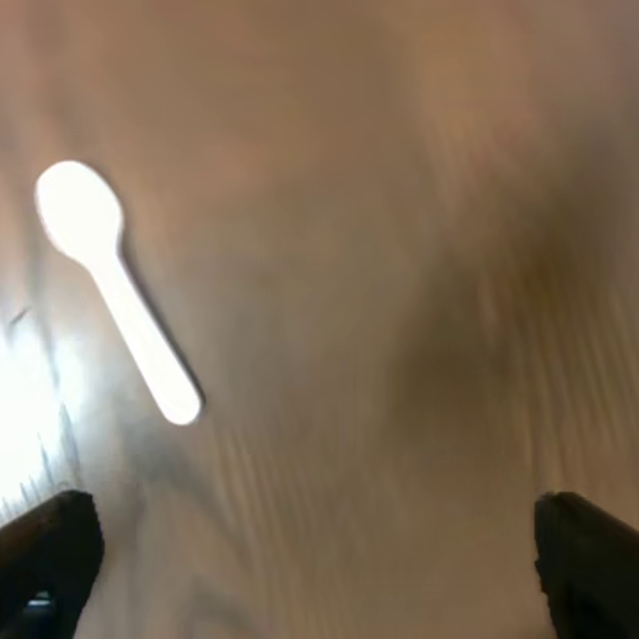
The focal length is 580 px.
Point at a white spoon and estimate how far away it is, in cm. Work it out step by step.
Position in the image: (77, 201)
Edge pixels: (56, 164), (185, 422)
Span in the image = sqrt((185 - 56)^2 + (422 - 164)^2) = 288 px
True span: about 16.6 cm
Distance = focal length * true span / span in the image = 580 * 16.6 / 288 = 33.4 cm
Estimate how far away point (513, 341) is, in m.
0.36
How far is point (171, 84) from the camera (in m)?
0.34
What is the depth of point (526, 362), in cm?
36.3
